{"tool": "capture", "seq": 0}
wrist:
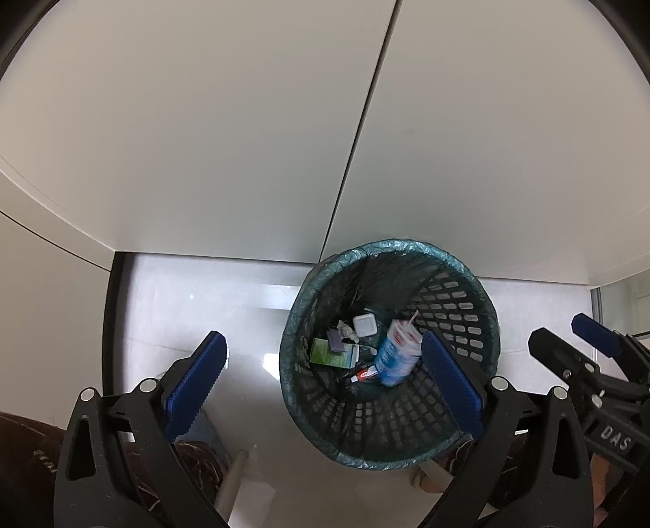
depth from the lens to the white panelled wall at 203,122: 5.0 inches
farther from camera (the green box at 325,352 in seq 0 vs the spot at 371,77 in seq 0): the green box at 325,352 in seq 0
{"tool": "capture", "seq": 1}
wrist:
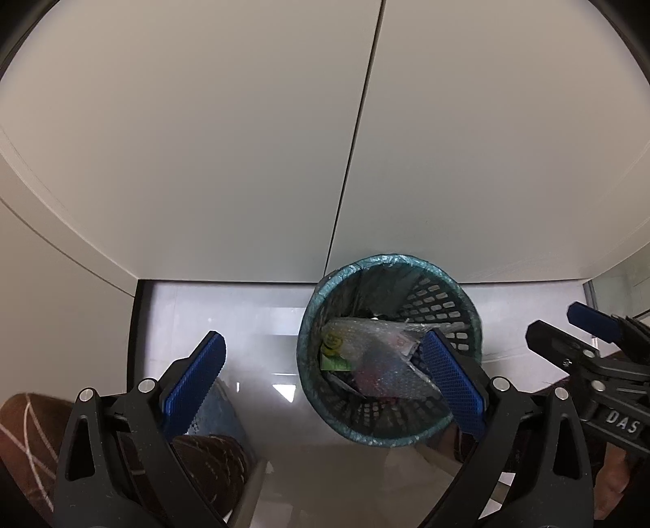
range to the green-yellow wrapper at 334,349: 19.0 inches
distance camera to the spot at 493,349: 22.2 inches
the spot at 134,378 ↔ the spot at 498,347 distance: 39.8 inches
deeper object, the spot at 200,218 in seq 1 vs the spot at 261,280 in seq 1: the spot at 261,280 in seq 1
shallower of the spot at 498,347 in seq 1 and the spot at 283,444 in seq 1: the spot at 283,444 in seq 1
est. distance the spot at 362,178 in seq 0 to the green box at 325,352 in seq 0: 13.3 inches
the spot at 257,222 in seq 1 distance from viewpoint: 11.4 inches
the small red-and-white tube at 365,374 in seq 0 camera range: 18.0 inches
